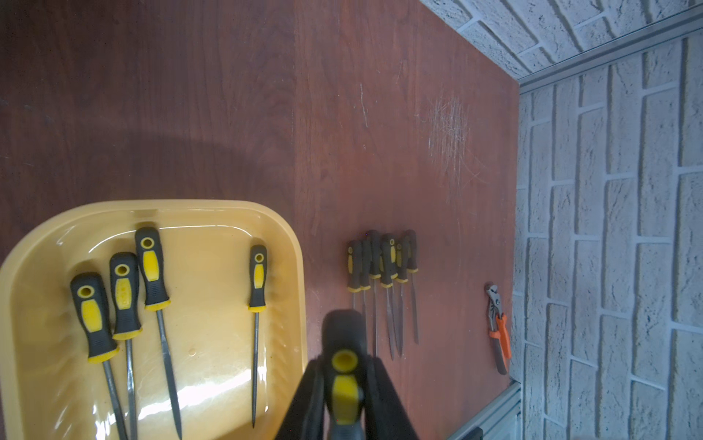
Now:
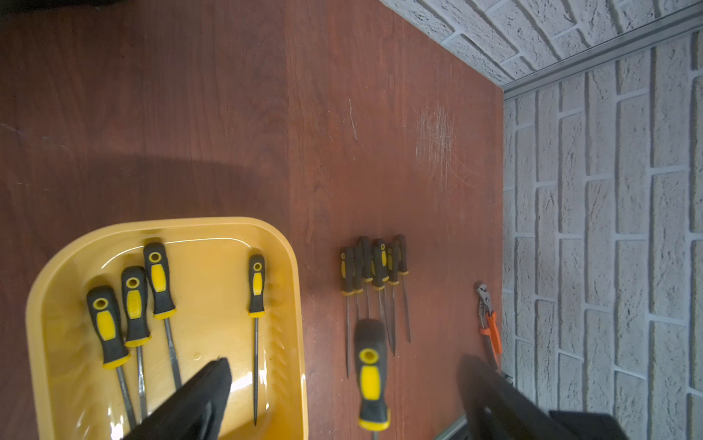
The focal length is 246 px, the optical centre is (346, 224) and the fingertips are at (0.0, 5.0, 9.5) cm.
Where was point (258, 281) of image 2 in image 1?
[260, 273]
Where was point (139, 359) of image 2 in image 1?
[128, 353]
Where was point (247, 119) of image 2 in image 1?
[251, 99]
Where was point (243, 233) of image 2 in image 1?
[245, 221]
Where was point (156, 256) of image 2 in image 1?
[149, 241]
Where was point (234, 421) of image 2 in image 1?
[230, 422]
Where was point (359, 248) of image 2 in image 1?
[367, 243]
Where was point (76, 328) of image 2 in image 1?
[58, 318]
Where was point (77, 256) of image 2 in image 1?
[61, 239]
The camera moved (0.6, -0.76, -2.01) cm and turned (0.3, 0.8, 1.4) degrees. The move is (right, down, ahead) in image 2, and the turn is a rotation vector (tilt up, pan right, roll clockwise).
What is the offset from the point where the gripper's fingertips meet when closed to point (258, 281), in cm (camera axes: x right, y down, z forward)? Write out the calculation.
Same point in image 1: (260, 273)
Lens distortion: small
With the camera's turn undone = (260, 273) rotated by (-0.3, -0.8, -1.4) degrees = (257, 277)
Shift in y = 277 - 281 = -4 px, too small to triangulate
Estimated depth ~ 25.9 cm
Right of the camera ~ -9.3 cm
Down from the camera ~ 5.5 cm
Offset = (right, down, depth) - fingertips = (-9.3, 5.5, 25.9) - (0.0, 5.0, 9.5) = (-9.3, 0.5, 16.4) cm
Between the fingers? no
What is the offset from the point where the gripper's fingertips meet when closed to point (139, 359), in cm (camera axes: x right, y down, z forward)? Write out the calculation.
Same point in image 1: (128, 353)
Lens distortion: small
With the camera's turn undone = (128, 353) rotated by (-0.3, -0.8, -1.4) degrees = (124, 362)
Shift in x = 124 - 139 = -15 px
Pixels from centre = 124 - 346 = -222 px
Depth = (focal length * move right - pixels from centre * move ahead) / shift = (246 * 0.6 - (-222) * (-2.01)) / (-15) = (147.6 - 446.22) / (-15) = -298.62 / (-15) = 19.9 cm
Right of the camera ~ -16.9 cm
Down from the camera ~ 10.2 cm
Offset = (right, down, depth) - fingertips = (-16.9, 10.2, 19.9) - (0.0, 5.0, 9.5) = (-16.9, 5.2, 10.4) cm
Between the fingers? no
